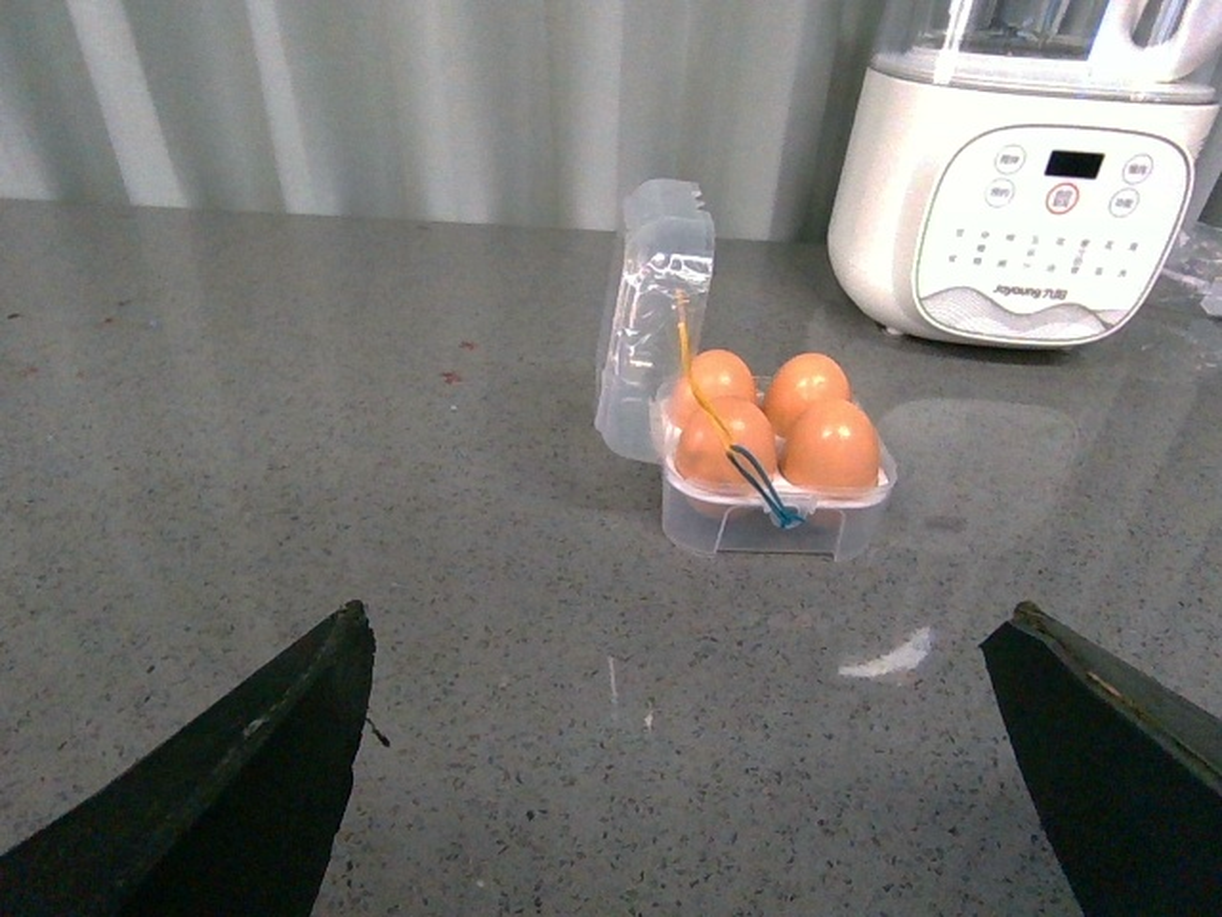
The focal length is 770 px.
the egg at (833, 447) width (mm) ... 38
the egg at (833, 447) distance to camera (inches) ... 12
